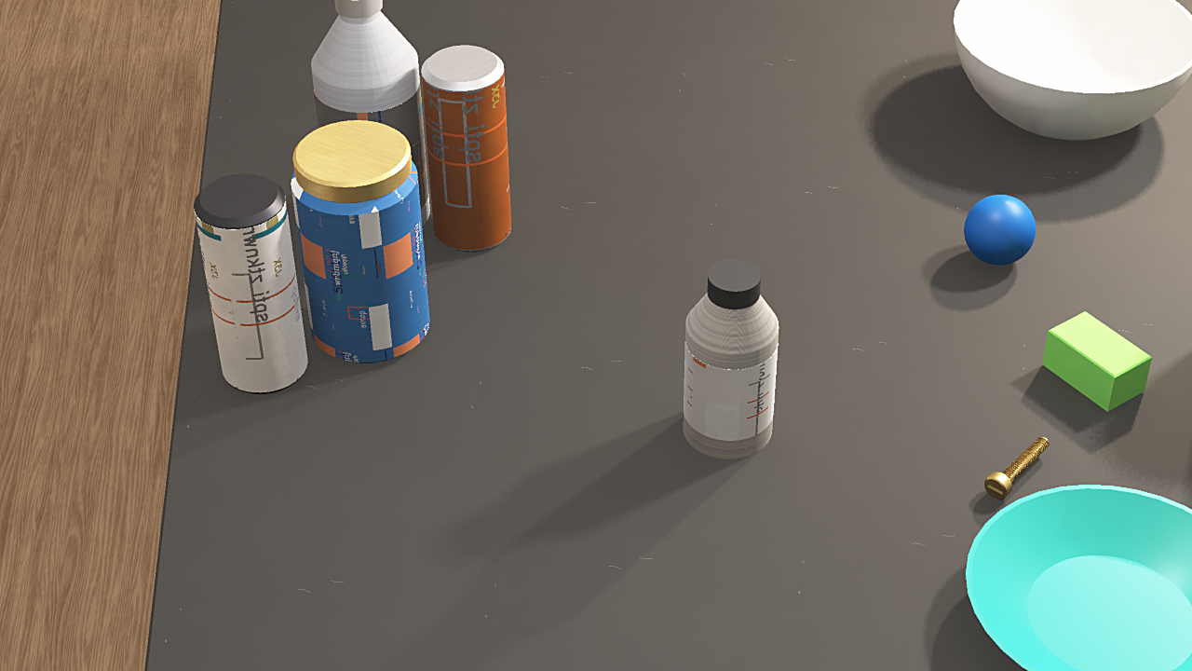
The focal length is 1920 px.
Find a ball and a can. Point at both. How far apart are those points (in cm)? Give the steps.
Ball: pixel (999, 229), depth ≈ 124.9 cm
Can: pixel (467, 147), depth ≈ 124.0 cm
Difference in the image plane ≈ 34.9 cm
Depth difference = 124.9 − 124.0 = 0.9 cm
Distance = √(difference in the image plane² + depth difference²) = √(34.9² + 0.9²) = 34.9 cm
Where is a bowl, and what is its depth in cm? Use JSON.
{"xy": [1075, 61], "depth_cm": 145.7}
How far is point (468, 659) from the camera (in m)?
1.02
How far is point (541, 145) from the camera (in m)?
1.40
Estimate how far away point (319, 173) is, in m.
1.13
